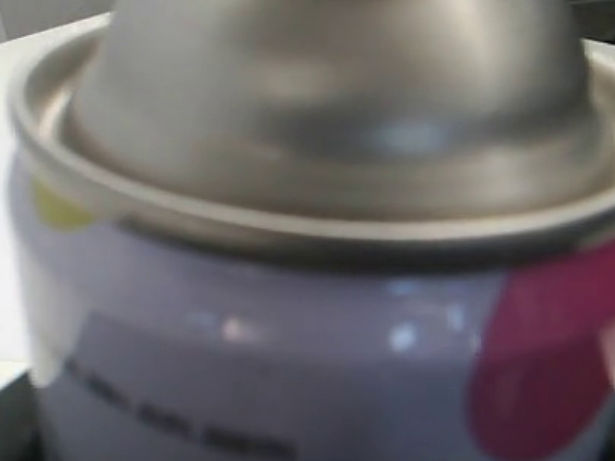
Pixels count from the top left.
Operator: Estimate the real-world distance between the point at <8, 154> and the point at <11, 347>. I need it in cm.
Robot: 15.8 cm
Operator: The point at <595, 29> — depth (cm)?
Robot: 266.2 cm
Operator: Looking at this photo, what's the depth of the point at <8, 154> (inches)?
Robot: 15.8 in
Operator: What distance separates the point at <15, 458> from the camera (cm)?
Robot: 7.6 cm
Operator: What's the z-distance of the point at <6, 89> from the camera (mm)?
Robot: 477 mm
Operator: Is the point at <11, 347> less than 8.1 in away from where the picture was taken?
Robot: No
